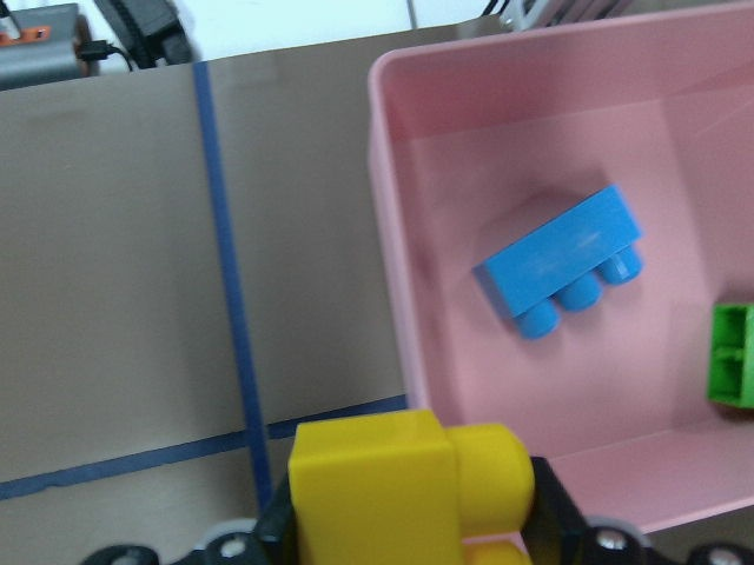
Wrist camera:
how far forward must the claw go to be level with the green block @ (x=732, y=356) Still 185 millimetres.
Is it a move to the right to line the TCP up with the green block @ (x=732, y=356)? yes
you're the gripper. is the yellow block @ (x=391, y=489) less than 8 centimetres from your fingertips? yes
